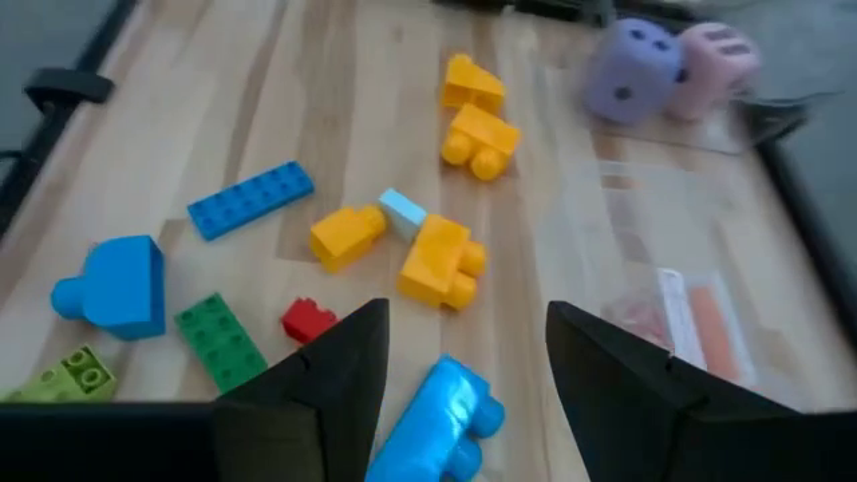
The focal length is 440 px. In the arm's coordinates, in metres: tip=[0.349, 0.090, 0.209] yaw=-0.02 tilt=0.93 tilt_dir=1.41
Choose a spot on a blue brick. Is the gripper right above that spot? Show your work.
Blue brick: at (248, 200)
Spot straight below the gripper: (380, 440)
Error right in the picture ≈ -0.118 m
Error up in the picture ≈ 0.171 m
Picture right, in the arm's axes = (cos(yaw), sin(yaw)) = (cos(-0.02), sin(-0.02)) = (1.000, -0.020)
Picture up, in the arm's axes = (-sin(yaw), cos(yaw)) = (0.020, 1.000)
Move = error right × picture right + error up × picture up = -0.118 × (1.000, -0.020) + 0.171 × (0.020, 1.000) = (-0.115, 0.173) m
New position = tip + move = (0.349, 0.090) + (-0.115, 0.173) = (0.234, 0.263) m
Distance to move = √((-0.115)² + 0.173²) = 0.208 m
Lined up (within 0.02 m)? 0.208 ≥ 0.02, so no
